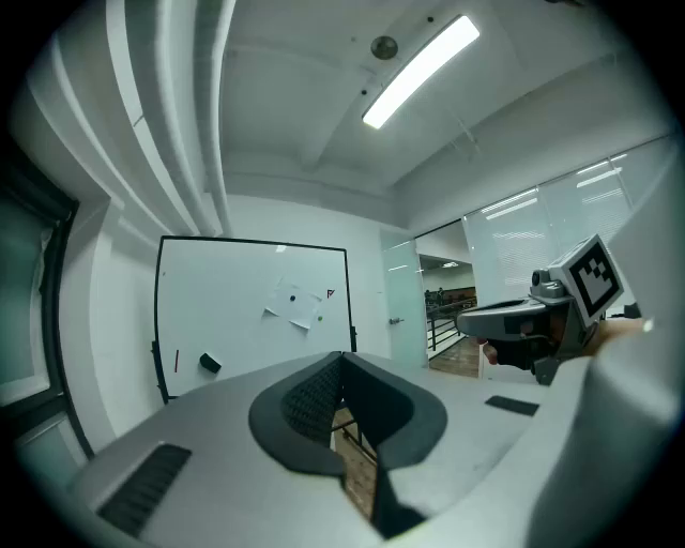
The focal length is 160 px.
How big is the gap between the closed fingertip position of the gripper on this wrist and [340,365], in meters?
0.02

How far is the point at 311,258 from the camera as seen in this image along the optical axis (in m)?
1.07

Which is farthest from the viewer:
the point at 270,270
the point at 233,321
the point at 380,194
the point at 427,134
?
the point at 380,194

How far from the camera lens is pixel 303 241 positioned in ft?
6.11

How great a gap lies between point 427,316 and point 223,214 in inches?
127.06

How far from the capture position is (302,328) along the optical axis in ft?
3.15

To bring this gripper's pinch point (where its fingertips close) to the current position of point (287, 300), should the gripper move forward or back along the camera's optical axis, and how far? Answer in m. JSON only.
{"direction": "forward", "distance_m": 0.833}

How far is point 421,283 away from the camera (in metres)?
2.80

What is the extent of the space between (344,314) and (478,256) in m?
2.17

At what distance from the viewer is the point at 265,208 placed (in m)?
1.71

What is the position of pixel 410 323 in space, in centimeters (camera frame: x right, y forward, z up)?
(111.2, 247.5, -81.0)

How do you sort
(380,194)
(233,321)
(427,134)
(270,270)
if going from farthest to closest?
(380,194), (427,134), (270,270), (233,321)

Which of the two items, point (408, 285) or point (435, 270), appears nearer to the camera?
point (408, 285)

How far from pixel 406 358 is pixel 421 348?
0.41 m

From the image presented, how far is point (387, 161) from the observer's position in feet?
7.73

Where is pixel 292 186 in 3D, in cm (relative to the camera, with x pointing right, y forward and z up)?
(-67.6, 198.1, 119.3)

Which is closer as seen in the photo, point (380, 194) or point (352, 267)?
point (352, 267)

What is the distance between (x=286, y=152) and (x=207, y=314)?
2.26 meters

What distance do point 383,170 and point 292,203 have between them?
1.84 m

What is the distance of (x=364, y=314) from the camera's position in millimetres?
2068

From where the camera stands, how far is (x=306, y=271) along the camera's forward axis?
1038 mm

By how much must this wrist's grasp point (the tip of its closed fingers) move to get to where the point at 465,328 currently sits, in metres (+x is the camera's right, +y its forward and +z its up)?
(0.139, 0.052, -0.011)

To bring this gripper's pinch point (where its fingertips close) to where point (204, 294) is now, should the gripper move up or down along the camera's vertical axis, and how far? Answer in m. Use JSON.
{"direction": "down", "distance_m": 0.055}

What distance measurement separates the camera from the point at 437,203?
7.859 feet

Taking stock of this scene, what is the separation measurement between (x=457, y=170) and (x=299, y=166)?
2484 mm

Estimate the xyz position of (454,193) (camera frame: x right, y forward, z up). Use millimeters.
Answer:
(1784, 2120, 1304)
